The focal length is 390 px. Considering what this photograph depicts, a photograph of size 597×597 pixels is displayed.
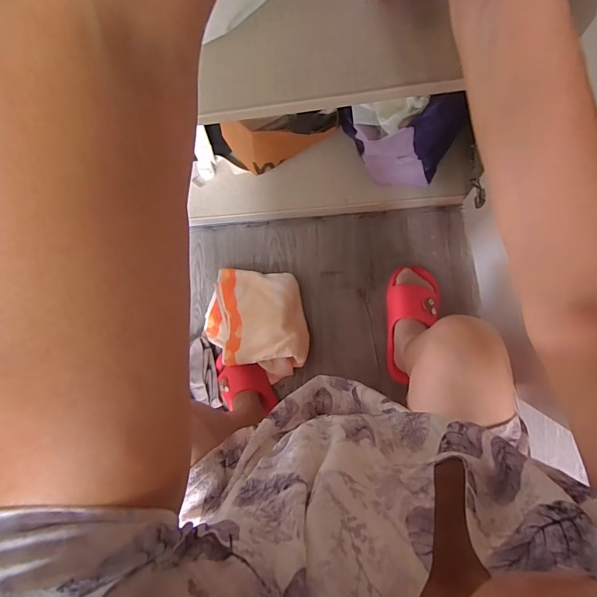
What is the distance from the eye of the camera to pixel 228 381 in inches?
33.65

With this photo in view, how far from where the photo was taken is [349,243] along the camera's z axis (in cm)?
86.7

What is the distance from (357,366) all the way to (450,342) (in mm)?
455

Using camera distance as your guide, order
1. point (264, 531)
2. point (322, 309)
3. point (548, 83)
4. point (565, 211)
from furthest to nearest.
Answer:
point (322, 309) → point (565, 211) → point (548, 83) → point (264, 531)

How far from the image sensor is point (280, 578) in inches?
5.51

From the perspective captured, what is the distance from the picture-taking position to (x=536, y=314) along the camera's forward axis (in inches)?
10.62

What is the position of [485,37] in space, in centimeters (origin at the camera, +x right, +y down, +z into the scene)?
(10.7, -14.8, 21.3)

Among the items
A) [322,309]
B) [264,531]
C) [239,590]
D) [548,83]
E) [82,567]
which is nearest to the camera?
[82,567]

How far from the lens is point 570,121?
0.209m

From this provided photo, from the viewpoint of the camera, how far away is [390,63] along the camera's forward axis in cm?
38.1

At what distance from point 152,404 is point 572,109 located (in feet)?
0.834

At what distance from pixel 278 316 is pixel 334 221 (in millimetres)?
250

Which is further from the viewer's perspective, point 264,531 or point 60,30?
point 264,531

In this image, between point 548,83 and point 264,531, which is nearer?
point 264,531

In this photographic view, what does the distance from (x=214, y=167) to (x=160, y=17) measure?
0.743m

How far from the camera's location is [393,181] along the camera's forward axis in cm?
72.7

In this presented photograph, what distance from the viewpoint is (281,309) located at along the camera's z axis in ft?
2.662

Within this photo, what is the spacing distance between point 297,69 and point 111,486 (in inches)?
16.55

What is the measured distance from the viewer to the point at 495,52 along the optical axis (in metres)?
0.212

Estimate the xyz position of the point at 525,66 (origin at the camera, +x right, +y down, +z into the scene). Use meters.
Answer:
(0.125, -0.127, 0.205)

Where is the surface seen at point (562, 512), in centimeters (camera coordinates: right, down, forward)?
(12.7, 10.3, 18.7)

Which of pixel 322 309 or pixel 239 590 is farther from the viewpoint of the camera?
pixel 322 309

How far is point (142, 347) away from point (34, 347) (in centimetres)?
2.5
